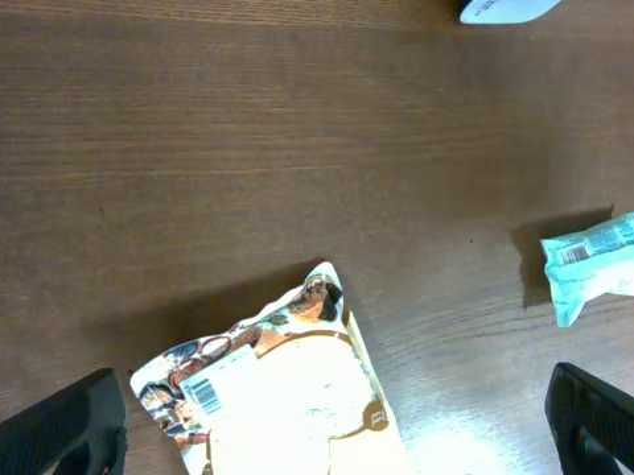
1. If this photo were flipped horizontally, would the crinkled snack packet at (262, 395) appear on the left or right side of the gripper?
right
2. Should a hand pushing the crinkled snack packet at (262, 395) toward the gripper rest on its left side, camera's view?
yes
